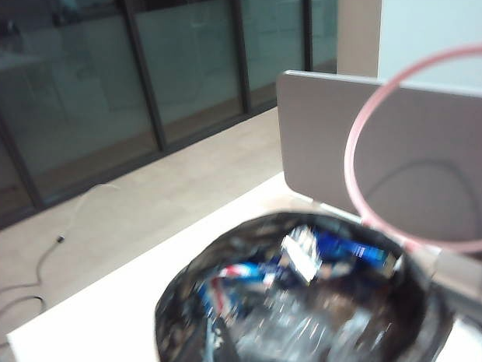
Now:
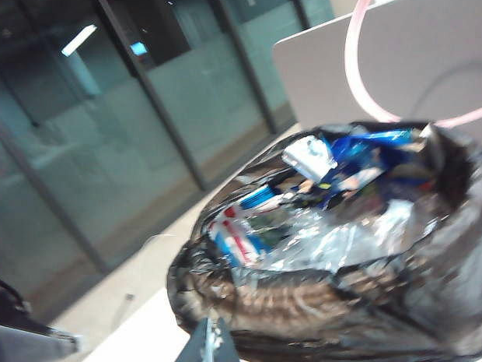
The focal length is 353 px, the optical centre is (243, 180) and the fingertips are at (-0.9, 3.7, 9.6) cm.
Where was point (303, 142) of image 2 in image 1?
[300, 232]
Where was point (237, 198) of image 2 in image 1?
[228, 261]
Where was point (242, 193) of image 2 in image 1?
[233, 256]
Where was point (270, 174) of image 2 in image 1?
[261, 243]
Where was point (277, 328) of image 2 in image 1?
out of view
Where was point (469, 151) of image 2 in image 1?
[426, 294]
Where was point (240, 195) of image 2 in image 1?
[231, 258]
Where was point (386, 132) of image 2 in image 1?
[367, 247]
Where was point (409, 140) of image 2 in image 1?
[383, 264]
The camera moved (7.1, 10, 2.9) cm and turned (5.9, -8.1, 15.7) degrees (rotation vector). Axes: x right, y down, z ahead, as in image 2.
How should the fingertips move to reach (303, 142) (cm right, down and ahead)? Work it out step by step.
Match in image 1: (300, 232)
Lens distortion: small
Corrected for the turn = (300, 232) rotated by (-5.9, 8.1, -15.7) degrees = (372, 246)
Shift in y = 246 − 142 = 104 px
Pixels from centre = 246 − 180 = 66 px
Depth = (focal length × move down − pixels from centre × move ahead) / shift = (353 × 10 − 66 × 2.9) / 104 = (3530 − 191.4) / 104 = 3338.6 / 104 = 32.1 cm
Right of the camera = (x − centre x) × depth / focal length = (303 − 243) × 32.1 / 353 = 5.5 cm
Down from the camera = (y − centre y) × depth / focal length = (142 − 180) × 32.1 / 353 = -3.5 cm
From the fingertips = (right, down, depth) − fingertips = (5.5, -3.5, 32.1) − (-0.9, 3.7, 9.6) = (6.4, -7.2, 22.5) cm
Is that point where the fingertips would close? no
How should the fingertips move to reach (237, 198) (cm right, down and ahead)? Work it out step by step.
Match in image 1: (228, 261)
Lens distortion: small
Corrected for the turn = (228, 261) rotated by (-5.9, 8.1, -15.7) degrees = (306, 295)
Shift in y = 295 − 198 = 97 px
Pixels from centre = 295 − 180 = 115 px
Depth = (focal length × move down − pixels from centre × move ahead) / shift = (353 × 10 − 115 × 2.9) / 97 = (3530 − 333.5) / 97 = 3196.5 / 97 = 33.0 cm
Right of the camera = (x − centre x) × depth / focal length = (237 − 243) × 33.0 / 353 = -0.6 cm
Down from the camera = (y − centre y) × depth / focal length = (198 − 180) × 33.0 / 353 = 1.7 cm
From the fingertips = (right, down, depth) − fingertips = (-0.6, 1.7, 33.0) − (-0.9, 3.7, 9.6) = (0.3, -2.0, 23.4) cm
Is that point where the fingertips would close? no
